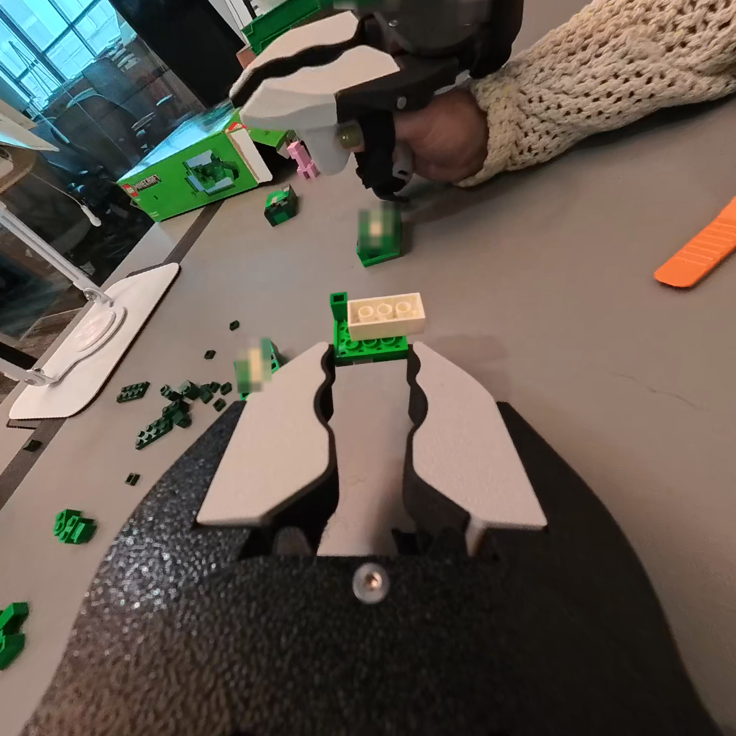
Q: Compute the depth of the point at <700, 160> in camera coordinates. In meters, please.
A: Looks like 0.183 meters.
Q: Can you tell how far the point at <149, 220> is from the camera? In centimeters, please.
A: The camera is 292.4 centimeters from the point at <149, 220>.
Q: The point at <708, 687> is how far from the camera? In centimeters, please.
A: The depth is 8.7 centimeters.
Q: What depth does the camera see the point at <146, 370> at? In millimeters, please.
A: I'd say 303 millimeters.
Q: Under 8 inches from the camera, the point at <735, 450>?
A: Yes
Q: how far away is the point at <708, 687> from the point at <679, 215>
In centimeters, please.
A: ~20.7 centimeters
